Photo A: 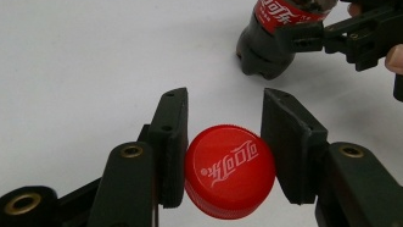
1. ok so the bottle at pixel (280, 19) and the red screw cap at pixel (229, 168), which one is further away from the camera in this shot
The bottle
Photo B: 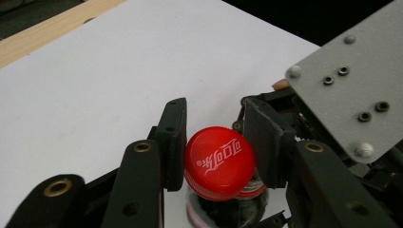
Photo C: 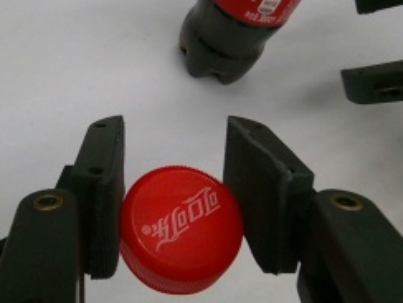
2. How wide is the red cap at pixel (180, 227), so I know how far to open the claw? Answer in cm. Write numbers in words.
Three centimetres
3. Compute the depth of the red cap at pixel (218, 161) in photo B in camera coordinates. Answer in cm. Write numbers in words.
Nine centimetres
